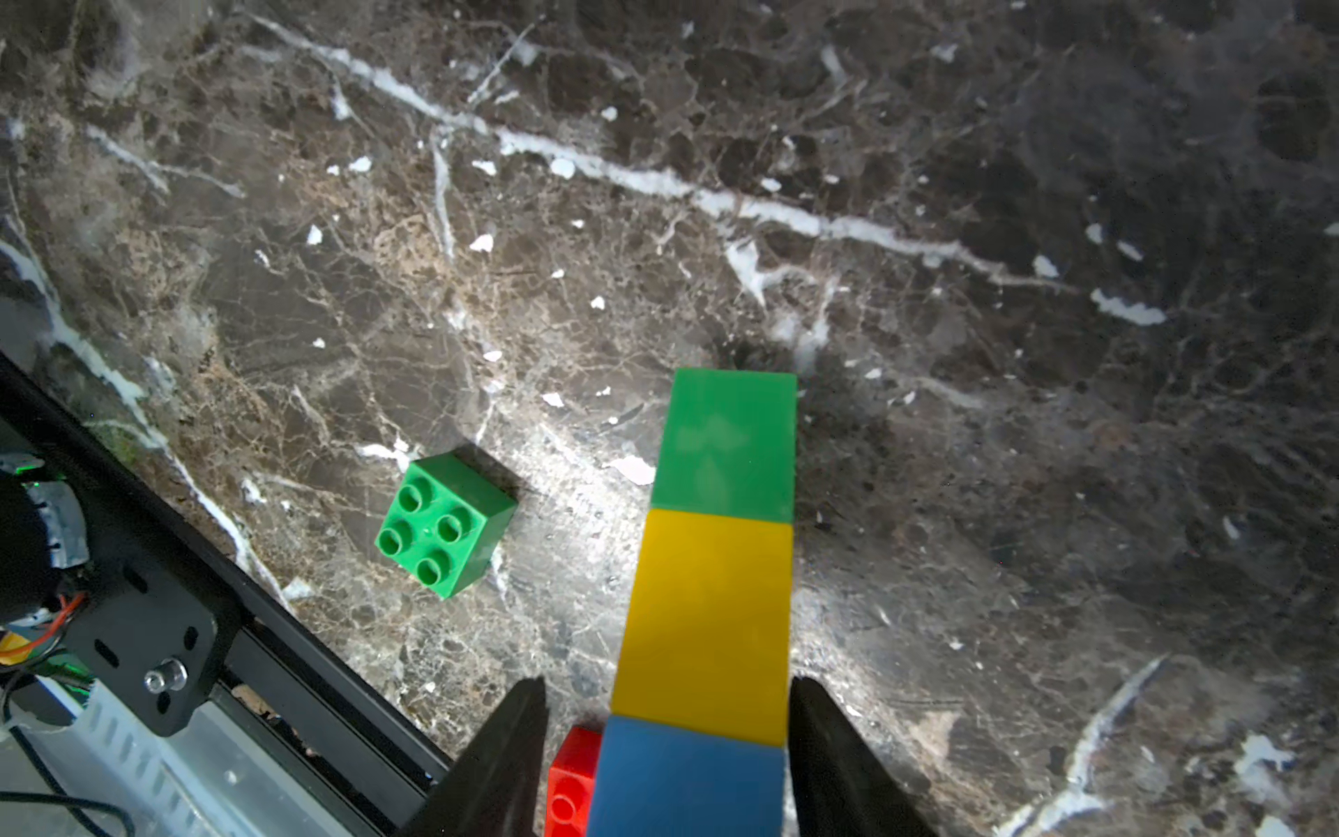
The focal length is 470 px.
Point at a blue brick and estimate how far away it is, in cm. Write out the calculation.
Location: (681, 782)
Edge pixels: (596, 775), (781, 805)
Size in the image = √((781 - 596)² + (805 - 775)²) = 187 px
Actual size ≈ 2.9 cm
Distance from the camera = focal length · actual size / size in the image = 470 · 2.9 / 187 = 7.3 cm
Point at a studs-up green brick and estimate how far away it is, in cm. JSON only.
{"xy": [448, 515], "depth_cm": 14.6}
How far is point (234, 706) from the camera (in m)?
0.205
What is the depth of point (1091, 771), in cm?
13.6
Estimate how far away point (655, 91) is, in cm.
14.3
